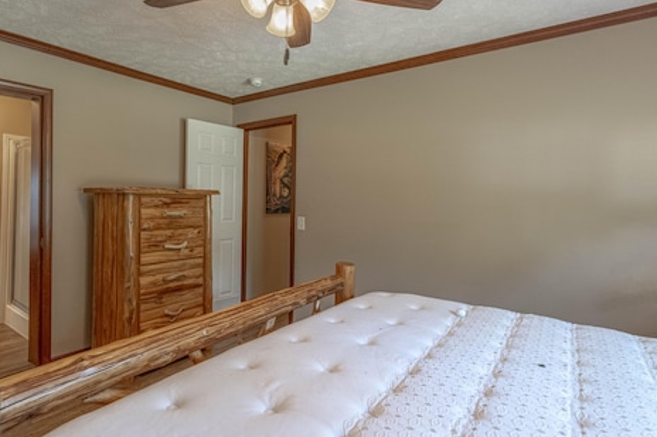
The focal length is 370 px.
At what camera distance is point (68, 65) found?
255 cm

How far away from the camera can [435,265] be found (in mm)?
2879

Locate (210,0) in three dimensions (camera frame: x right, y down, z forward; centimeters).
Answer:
(-66, -120, 189)

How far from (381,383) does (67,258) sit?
270cm

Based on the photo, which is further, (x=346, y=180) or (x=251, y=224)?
(x=251, y=224)

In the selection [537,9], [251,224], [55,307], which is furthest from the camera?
[251,224]

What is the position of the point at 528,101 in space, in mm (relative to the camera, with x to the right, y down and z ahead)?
(1302, -784, 2548)

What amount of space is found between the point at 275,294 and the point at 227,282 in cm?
234

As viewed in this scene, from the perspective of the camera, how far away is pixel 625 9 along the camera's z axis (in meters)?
2.22

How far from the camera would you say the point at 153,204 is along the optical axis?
2.60 m

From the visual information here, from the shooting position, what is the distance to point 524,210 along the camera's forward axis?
2.58 m

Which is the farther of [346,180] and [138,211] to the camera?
[346,180]

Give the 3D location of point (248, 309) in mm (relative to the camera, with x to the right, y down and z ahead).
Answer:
(-338, 371, 1494)

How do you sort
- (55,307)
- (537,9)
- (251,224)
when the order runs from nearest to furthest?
(537,9) → (55,307) → (251,224)

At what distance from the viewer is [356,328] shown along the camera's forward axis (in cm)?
144

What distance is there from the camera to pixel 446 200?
112 inches

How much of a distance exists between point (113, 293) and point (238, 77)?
208 cm

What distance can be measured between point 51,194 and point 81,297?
2.82ft

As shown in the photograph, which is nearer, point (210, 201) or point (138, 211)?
point (138, 211)

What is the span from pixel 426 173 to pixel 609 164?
106cm

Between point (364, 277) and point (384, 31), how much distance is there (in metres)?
1.89

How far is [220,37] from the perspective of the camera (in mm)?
2366

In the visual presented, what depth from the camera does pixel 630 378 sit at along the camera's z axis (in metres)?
1.19
